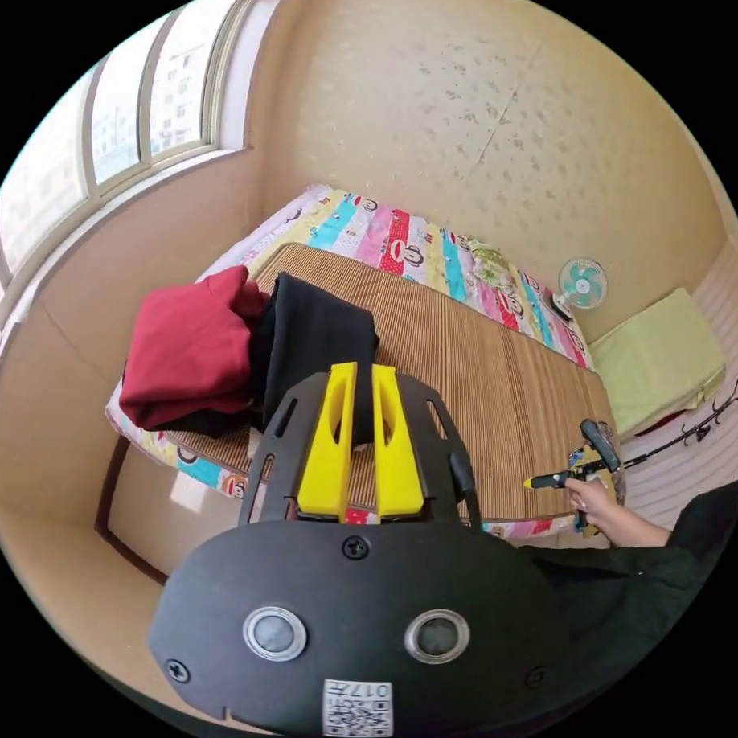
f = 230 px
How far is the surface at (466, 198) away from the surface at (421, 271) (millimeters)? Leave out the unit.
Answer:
744
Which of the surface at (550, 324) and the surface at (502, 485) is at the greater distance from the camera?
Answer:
surface at (550, 324)
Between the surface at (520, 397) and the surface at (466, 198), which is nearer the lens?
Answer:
surface at (520, 397)
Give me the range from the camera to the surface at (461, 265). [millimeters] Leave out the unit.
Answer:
1090
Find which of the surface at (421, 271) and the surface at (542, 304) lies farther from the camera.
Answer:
surface at (542, 304)
